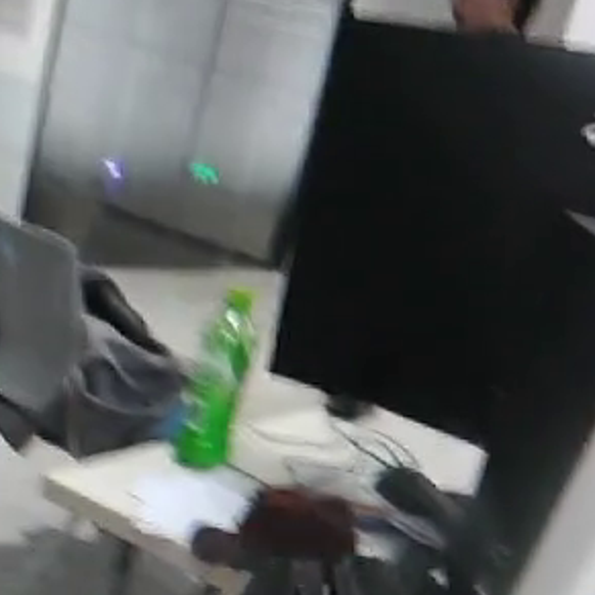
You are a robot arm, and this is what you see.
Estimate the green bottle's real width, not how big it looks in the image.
Somewhere near 0.06 meters.
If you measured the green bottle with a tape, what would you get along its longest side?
It's about 0.22 meters long.
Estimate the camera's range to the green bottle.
Its depth is about 1.20 meters.
